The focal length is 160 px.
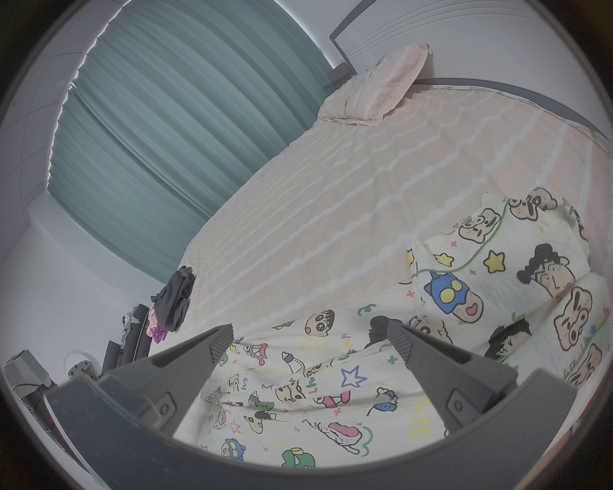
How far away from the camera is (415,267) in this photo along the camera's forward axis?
0.489 ft

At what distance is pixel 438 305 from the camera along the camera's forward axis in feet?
0.365

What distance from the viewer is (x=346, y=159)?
0.395m

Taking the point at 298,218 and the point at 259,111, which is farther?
the point at 259,111

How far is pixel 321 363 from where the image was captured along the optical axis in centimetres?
15.6

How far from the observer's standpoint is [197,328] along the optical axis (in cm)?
39.5

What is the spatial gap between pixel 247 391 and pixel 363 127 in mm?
710

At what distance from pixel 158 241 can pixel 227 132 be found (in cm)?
151.3

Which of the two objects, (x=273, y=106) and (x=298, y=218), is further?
(x=273, y=106)

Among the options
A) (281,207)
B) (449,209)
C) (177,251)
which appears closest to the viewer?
(449,209)

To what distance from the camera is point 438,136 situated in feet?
0.775

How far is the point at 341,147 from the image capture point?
1.511 ft

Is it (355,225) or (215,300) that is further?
(215,300)

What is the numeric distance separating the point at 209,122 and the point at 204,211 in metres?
0.836

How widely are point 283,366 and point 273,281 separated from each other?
15.1 centimetres

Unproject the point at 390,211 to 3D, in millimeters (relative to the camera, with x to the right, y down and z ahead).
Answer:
(127, -51, 228)

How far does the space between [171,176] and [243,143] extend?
75.8cm

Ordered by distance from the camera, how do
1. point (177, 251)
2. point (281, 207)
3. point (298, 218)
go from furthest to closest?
point (177, 251) → point (281, 207) → point (298, 218)

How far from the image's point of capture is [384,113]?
409mm

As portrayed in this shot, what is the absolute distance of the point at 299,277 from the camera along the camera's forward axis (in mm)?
271

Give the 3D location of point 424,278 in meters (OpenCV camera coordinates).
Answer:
(0.111, 0.031, 0.133)

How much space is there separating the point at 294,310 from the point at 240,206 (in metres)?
0.739

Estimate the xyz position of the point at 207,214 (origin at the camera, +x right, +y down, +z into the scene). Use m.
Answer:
(-1.010, -0.317, 1.520)
